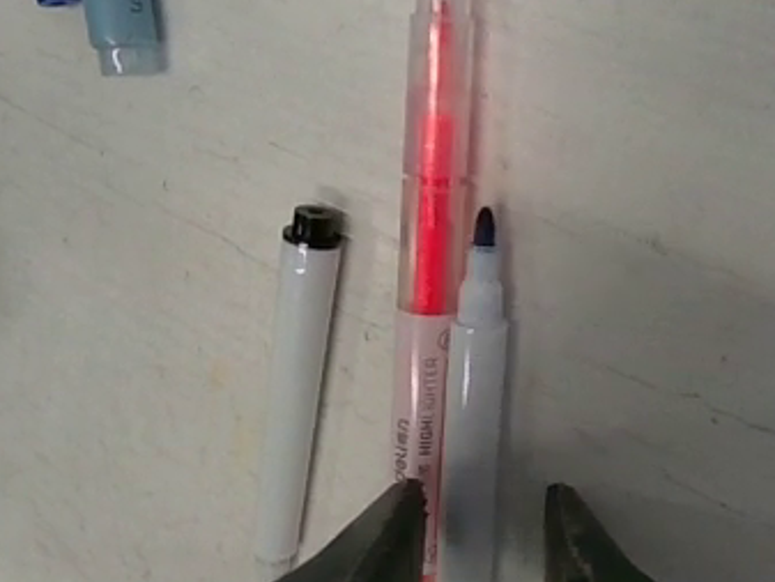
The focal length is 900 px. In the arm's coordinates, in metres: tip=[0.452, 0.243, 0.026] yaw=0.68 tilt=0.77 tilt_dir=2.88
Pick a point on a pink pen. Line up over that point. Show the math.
Pink pen: at (431, 185)
Spot straight below the gripper: (491, 499)
Offset right in the picture ≈ -0.006 m
Offset up in the picture ≈ 0.051 m
Picture right, in the arm's axes = (cos(yaw), sin(yaw)) = (cos(0.68), sin(0.68)) = (0.778, 0.629)
Picture up, in the arm's axes = (-sin(yaw), cos(yaw)) = (-0.629, 0.778)
Move = offset right × picture right + offset up × picture up = -0.006 × (0.778, 0.629) + 0.051 × (-0.629, 0.778) = (-0.037, 0.036) m
New position = tip + move = (0.452, 0.243) + (-0.037, 0.036) = (0.415, 0.279) m
Distance to move = √((-0.037)² + 0.036²) = 0.052 m
Lined up before moving (within 0.02 m)? 0.052 ≥ 0.02, so no
